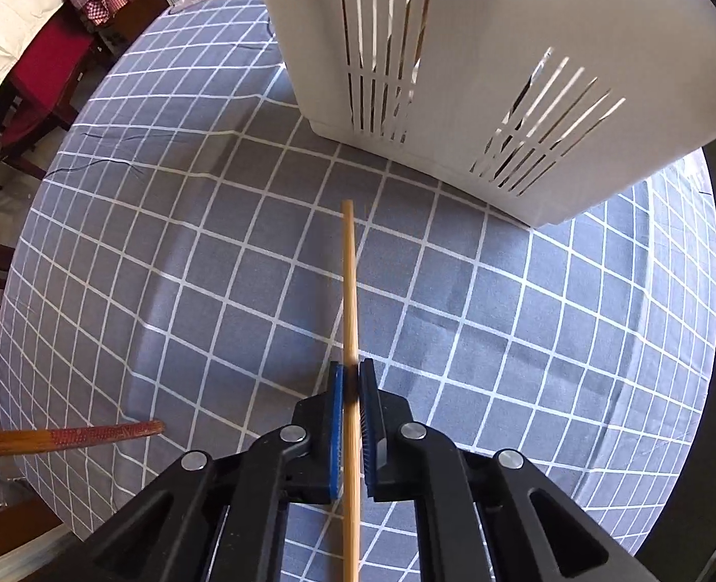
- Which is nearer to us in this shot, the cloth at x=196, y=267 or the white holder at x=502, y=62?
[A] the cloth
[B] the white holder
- B
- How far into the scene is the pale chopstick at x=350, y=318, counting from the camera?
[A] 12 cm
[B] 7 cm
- A
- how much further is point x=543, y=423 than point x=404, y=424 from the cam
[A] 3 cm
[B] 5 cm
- B
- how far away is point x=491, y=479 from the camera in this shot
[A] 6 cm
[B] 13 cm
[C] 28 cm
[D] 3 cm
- A
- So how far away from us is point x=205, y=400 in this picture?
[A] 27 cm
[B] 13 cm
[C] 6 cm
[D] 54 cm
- B
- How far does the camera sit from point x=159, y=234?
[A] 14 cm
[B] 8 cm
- A
